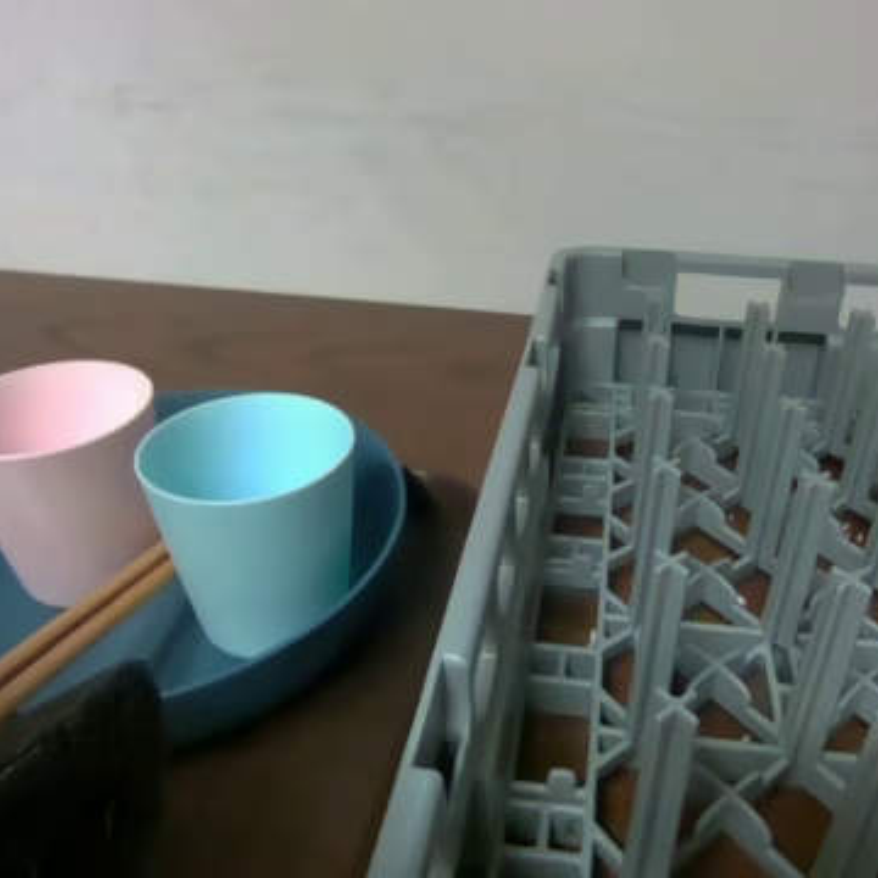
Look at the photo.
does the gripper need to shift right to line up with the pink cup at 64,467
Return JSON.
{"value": false}
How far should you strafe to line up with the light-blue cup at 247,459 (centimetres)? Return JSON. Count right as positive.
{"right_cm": -11.6}
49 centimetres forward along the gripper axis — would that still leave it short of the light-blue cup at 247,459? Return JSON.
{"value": false}
